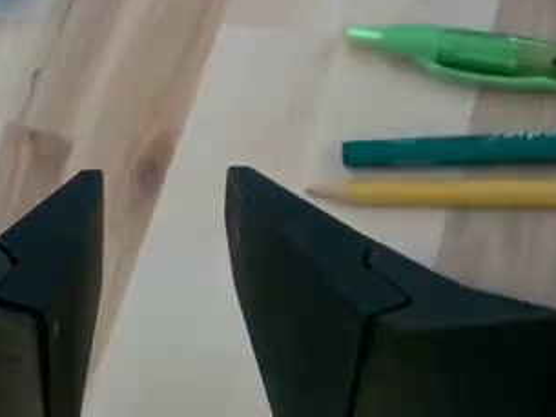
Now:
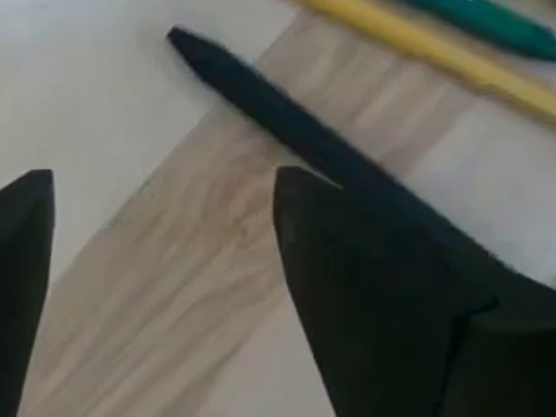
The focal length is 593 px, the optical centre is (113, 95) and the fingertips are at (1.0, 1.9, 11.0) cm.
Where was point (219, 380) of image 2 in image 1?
out of view
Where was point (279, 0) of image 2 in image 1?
[424, 212]
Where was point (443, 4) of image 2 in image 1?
out of view
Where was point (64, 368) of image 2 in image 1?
out of view
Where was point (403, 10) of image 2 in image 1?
[539, 172]
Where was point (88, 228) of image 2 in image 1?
out of view
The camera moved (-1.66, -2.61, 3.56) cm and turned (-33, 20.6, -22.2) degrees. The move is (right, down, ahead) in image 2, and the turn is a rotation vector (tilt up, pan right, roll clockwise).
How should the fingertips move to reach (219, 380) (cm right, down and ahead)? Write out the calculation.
In image 1: out of view, so can't triangulate
Estimated depth ≈ 15.4 cm
Right of the camera = (x - centre x) · depth / focal length = (219 - 113) · 15.4 / 593 = 2.8 cm
Down from the camera = (y - centre y) · depth / focal length = (380 - 95) · 15.4 / 593 = 7.4 cm
Offset = (right, down, depth) - fingertips = (2.8, 7.4, 15.4) - (1.0, 1.9, 11.0) = (1.8, 5.5, 4.4) cm
Between the fingers? no
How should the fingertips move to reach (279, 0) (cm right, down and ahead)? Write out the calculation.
In image 1: (424, 212)
Lens distortion: small
Without the rotation = (424, 212) rotated by (33, -20.6, 22.2) degrees = (193, -68)
Shift in x = 193 - 279 = -86 px
Pixels from centre = 193 - 113 = 80 px
Depth = (focal length · move right - pixels from centre · move ahead) / shift = (593 · (-1.66) - 80 · 3.56) / (-86) = (-984.38 - 284.8) / (-86) = -1269.18 / (-86) = 14.8 cm
Right of the camera = (x - centre x) · depth / focal length = (279 - 113) · 14.8 / 593 = 4.1 cm
Down from the camera = (y - centre y) · depth / focal length = (0 - 95) · 14.8 / 593 = -2.4 cm
Offset = (right, down, depth) - fingertips = (4.1, -2.4, 14.8) - (1.0, 1.9, 11.0) = (3.1, -4.3, 3.8) cm
Between the fingers? no
